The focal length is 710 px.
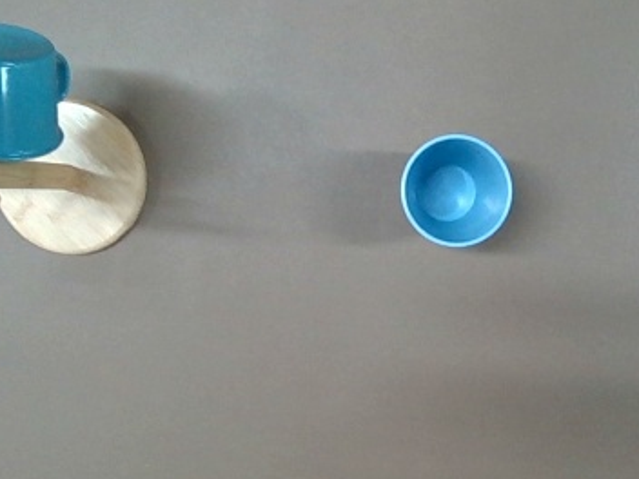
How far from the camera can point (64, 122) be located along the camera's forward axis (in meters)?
0.617

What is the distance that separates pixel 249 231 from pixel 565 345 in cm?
29.3

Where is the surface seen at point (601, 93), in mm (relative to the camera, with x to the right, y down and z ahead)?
(237, -123, 579)

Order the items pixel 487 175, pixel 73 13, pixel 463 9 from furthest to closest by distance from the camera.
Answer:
pixel 73 13 > pixel 463 9 > pixel 487 175

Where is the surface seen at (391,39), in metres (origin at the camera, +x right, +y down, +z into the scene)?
(0.061, -0.167, 0.597)

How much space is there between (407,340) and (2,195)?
0.369 metres

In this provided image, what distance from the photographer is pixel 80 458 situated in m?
0.651

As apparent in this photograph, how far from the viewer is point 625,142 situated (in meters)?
0.580

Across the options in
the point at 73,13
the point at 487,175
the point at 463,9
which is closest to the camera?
the point at 487,175

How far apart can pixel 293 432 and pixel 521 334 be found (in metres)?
0.222

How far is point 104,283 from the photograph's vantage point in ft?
2.094

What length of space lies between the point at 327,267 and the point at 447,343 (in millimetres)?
124

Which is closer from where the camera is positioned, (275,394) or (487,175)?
(487,175)

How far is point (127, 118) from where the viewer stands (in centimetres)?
62.7

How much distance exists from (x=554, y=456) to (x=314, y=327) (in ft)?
0.799

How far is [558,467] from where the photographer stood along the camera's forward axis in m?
0.602

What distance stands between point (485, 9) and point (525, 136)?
0.360 ft

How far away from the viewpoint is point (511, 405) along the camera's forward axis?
60.4cm

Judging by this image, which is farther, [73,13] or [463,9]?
[73,13]

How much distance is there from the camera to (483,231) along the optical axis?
51.4cm

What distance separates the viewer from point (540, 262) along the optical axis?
1.948ft

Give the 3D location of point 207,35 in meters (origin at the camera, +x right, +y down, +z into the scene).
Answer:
(-0.092, -0.171, 0.614)

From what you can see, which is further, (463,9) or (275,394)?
(275,394)
